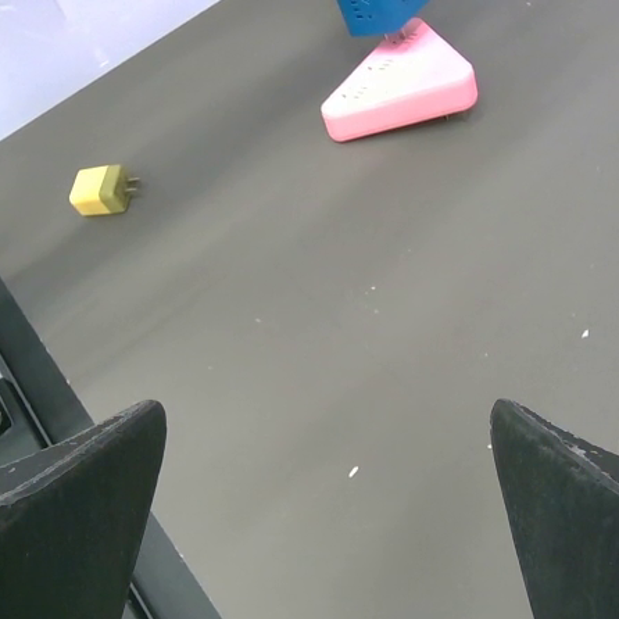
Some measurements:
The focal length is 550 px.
Which sideways direction, as seen in the image, moves the gripper away from the yellow charger block seen at (102, 188)?
Right

In this wrist-camera shot, is the yellow charger block seen at (102, 188) to the right or the left of the pink socket block seen at (414, 79)?
Left

Does a forward move of 28 cm take the gripper's fingertips past the pink socket block seen at (414, 79)?
No

For the yellow charger block seen at (102, 188) to reach the pink socket block seen at (414, 79), which vertical direction in the image does it need to move?
Up

